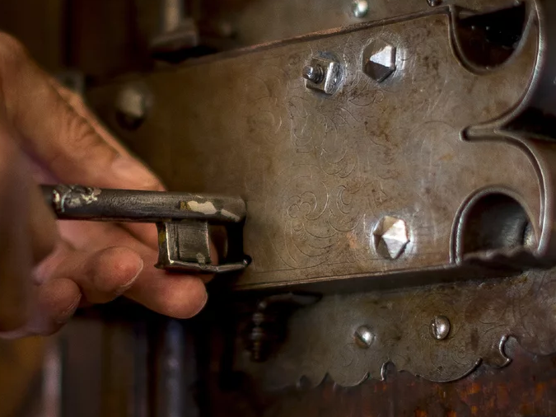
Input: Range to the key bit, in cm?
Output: 69.7
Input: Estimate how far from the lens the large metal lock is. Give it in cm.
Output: 65.8
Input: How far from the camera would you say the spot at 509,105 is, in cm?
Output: 64.3
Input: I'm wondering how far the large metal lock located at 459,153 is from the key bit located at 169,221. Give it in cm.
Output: 11.1
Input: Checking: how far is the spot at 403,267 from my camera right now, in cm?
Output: 66.6
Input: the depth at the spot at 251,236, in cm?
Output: 72.3
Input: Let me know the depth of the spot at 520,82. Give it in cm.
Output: 64.1
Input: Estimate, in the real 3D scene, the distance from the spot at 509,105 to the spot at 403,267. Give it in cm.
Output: 6.9
